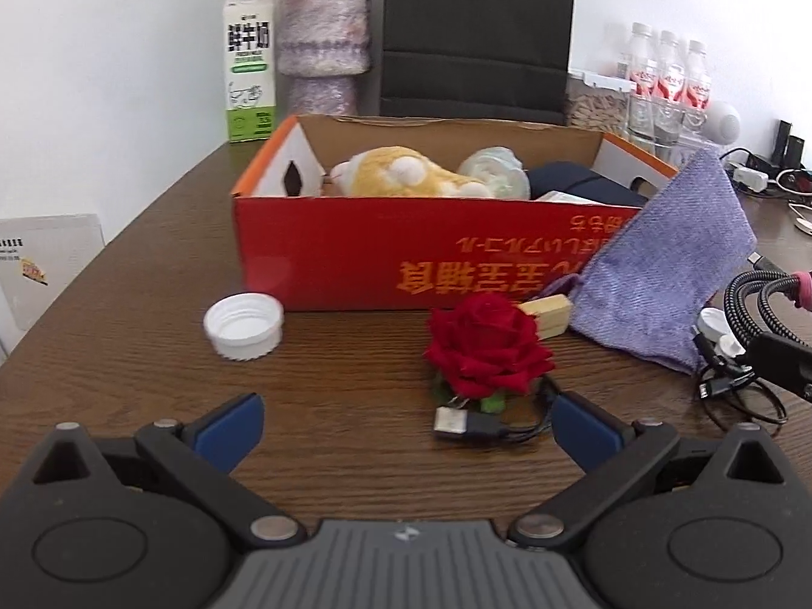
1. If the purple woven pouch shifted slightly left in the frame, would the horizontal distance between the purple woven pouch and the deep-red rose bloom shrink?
yes
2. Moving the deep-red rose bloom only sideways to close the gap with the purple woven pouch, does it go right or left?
right
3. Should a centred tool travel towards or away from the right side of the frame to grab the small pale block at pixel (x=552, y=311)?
towards
